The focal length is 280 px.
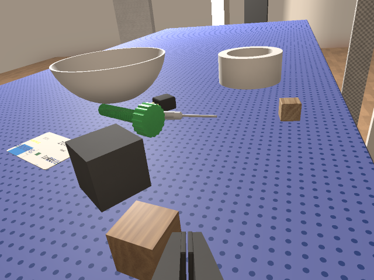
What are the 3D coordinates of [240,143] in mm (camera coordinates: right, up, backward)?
(55, -3, -286)

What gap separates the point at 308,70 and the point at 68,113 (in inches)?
16.51

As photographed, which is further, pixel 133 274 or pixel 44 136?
pixel 44 136

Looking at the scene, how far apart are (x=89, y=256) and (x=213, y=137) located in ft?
0.576

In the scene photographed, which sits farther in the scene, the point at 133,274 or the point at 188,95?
the point at 188,95

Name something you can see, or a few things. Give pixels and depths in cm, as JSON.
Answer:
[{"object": "screwdriver", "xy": [180, 115], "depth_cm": 34.9}, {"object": "block", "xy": [141, 238], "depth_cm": 14.4}, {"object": "card", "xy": [43, 150], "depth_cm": 31.0}, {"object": "plug", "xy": [165, 101], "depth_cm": 37.7}, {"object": "bowl", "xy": [111, 79], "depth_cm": 37.7}, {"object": "bolt", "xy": [142, 119], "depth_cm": 29.5}]

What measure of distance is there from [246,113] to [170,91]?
0.537 feet

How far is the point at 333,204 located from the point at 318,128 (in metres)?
0.127

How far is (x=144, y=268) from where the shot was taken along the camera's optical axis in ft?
0.486

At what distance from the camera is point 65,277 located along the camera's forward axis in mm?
162

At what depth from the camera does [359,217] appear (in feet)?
0.599

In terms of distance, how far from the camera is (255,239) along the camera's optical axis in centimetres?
17.4

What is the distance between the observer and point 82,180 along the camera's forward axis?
0.221m

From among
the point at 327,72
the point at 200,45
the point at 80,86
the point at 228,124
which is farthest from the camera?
the point at 200,45

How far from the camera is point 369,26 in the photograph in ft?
5.187

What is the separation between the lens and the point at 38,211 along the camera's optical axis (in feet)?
0.714

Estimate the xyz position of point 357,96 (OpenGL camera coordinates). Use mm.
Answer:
(1094, 275, -1770)

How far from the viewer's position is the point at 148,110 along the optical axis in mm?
299
